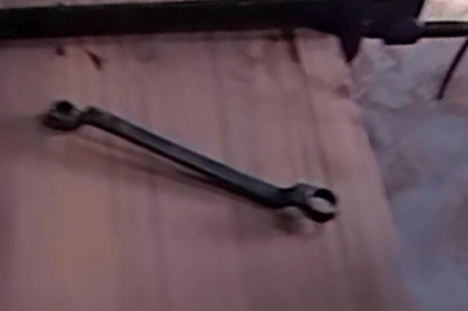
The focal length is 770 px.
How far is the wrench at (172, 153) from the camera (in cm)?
48.3
